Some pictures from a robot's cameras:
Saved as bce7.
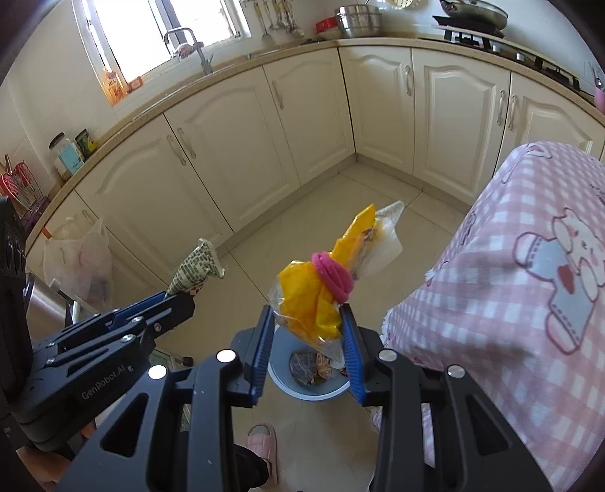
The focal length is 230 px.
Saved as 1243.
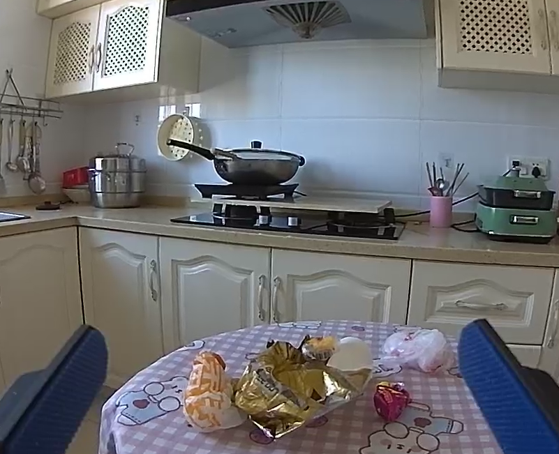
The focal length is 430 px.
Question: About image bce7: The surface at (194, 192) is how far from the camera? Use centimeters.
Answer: It's roughly 86.1 centimetres from the lens.

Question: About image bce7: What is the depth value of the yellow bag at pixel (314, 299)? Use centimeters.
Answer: It's roughly 11.3 centimetres from the lens.

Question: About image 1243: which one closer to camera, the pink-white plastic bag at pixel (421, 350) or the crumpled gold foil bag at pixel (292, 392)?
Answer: The crumpled gold foil bag is closer.

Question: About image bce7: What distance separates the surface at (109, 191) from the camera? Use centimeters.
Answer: It's 60.7 centimetres away.

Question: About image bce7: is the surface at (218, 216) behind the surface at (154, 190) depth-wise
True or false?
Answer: true

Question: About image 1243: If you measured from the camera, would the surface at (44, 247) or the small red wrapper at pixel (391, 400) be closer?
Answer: The small red wrapper at pixel (391, 400), it seems.

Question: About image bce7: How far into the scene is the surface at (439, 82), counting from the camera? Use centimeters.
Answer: About 60.6 centimetres.

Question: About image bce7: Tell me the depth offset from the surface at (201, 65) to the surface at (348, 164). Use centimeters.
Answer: About 50.6 centimetres further away.

